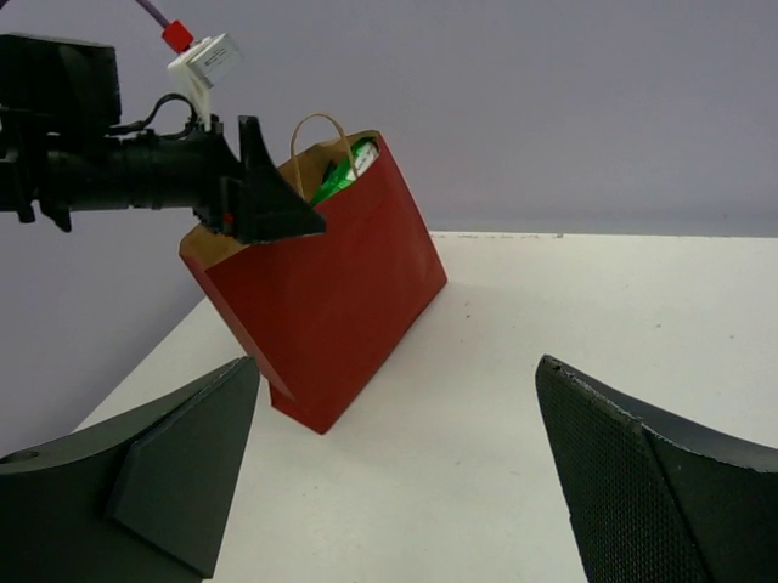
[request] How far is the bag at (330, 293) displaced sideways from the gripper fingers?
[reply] 8.0cm left
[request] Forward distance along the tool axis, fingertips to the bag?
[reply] about 28.3cm
